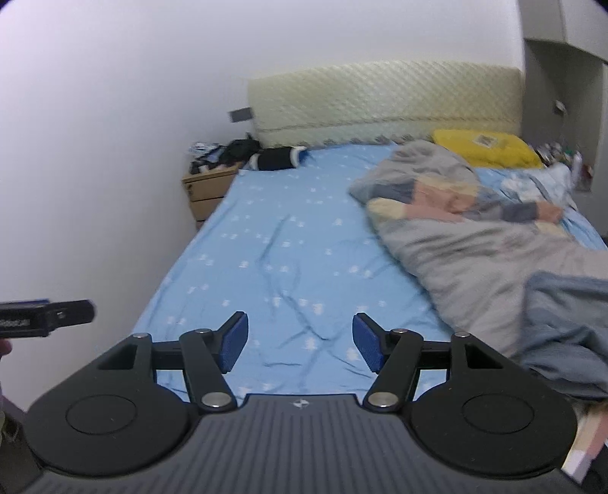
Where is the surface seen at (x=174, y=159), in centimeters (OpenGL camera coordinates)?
(-79.9, 55.1, -155.1)

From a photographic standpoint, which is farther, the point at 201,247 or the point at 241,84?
the point at 241,84

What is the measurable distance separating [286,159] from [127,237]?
939 millimetres

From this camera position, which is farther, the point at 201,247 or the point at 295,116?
the point at 295,116

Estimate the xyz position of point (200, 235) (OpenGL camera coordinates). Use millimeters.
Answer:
(-425, 55, -1107)

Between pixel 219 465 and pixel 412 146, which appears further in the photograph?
pixel 412 146

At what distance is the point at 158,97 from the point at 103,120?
455 mm

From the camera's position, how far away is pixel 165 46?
1.280 meters

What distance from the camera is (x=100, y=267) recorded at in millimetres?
1061

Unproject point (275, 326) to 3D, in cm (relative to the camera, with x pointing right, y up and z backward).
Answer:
(-7.2, -19.2, -68.8)

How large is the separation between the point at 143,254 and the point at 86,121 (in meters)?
0.759

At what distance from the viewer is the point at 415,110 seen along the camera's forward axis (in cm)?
139.0

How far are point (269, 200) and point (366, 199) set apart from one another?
1.494 feet

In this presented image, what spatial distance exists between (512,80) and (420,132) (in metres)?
0.711

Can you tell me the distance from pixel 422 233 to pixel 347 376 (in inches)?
15.60

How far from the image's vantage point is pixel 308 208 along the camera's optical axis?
1113 mm

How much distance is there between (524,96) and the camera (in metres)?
1.118

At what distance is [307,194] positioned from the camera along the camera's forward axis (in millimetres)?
1212

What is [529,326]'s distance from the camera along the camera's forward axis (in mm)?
336

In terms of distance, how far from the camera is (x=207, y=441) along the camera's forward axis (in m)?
0.043

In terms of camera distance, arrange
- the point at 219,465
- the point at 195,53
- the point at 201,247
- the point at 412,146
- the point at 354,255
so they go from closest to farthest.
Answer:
the point at 219,465, the point at 354,255, the point at 201,247, the point at 412,146, the point at 195,53

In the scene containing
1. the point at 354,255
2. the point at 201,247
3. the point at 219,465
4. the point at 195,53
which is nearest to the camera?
the point at 219,465

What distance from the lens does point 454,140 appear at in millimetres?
1272
